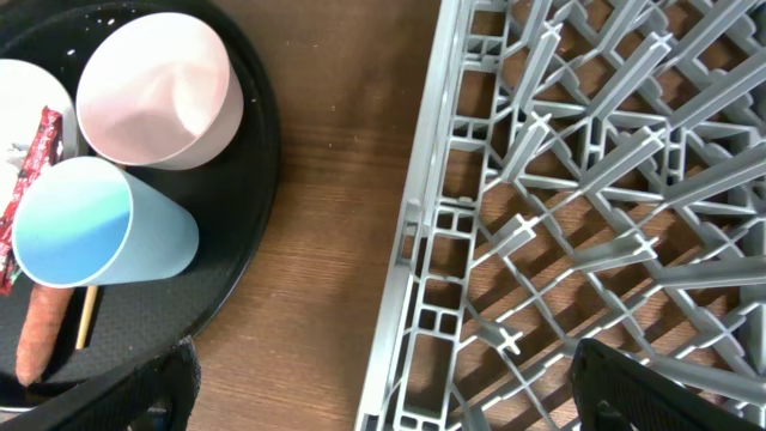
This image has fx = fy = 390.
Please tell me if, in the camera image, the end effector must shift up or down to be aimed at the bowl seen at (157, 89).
up
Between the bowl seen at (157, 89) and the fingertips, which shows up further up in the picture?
The bowl seen at (157, 89)
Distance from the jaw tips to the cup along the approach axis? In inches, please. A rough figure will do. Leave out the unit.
6
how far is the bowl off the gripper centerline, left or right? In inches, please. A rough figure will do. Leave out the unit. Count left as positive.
7
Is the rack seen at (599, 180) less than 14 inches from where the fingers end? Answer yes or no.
Yes
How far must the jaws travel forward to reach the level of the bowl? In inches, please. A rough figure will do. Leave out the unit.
10
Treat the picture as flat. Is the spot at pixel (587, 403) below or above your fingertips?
Below
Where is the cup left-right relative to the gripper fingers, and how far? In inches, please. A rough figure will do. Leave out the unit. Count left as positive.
7
